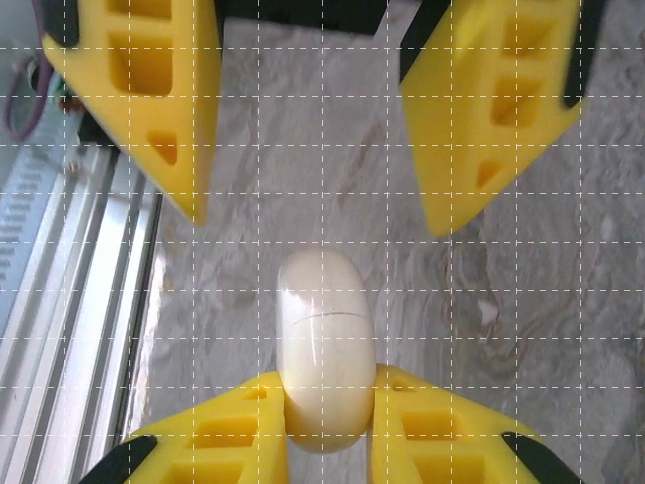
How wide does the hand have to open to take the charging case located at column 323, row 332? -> 21 mm.
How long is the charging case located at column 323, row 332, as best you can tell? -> 44 mm.
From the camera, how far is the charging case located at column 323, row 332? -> 78 mm.
